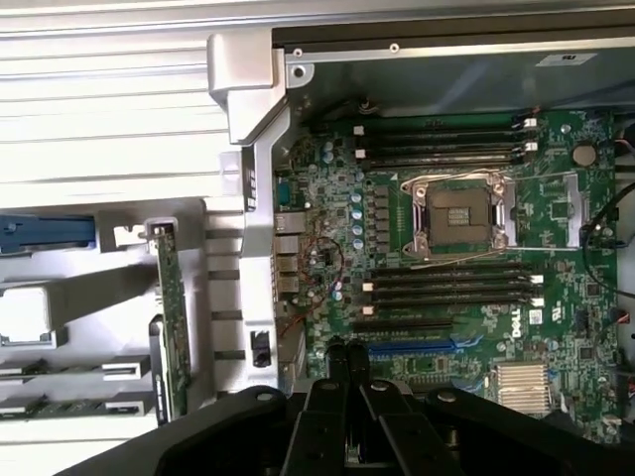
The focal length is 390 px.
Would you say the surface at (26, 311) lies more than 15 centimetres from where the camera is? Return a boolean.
true
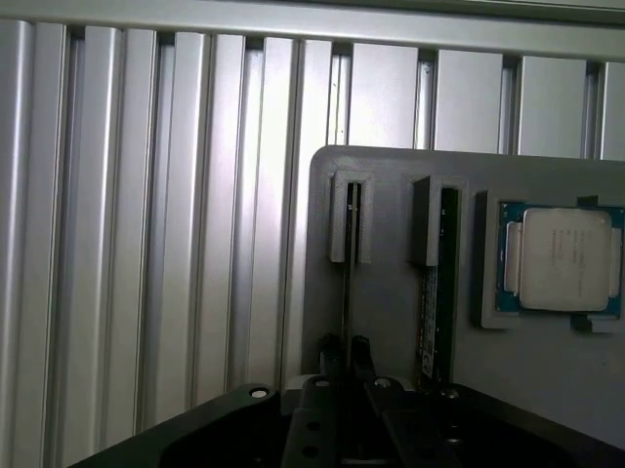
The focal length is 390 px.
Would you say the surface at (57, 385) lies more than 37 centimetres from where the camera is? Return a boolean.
false
